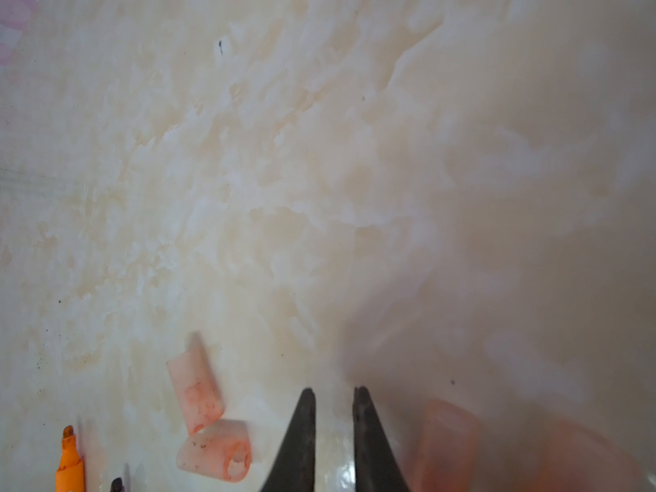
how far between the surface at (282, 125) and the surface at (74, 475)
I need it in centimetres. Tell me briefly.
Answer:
The surface at (282, 125) and the surface at (74, 475) sit about 28.2 cm from each other.
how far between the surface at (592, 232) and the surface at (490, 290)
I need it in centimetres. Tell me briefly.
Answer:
The surface at (592, 232) and the surface at (490, 290) sit about 2.9 cm from each other.
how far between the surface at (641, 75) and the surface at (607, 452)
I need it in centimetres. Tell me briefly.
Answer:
The surface at (641, 75) and the surface at (607, 452) sit about 9.1 cm from each other.
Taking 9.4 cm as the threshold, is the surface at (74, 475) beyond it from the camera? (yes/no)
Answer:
yes
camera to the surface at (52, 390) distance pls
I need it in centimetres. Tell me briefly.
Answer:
From where the picture was taken, the surface at (52, 390) is about 25.0 cm away.
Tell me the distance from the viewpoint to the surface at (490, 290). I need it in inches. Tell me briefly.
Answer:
Looking through the camera, the surface at (490, 290) is about 3.3 in away.
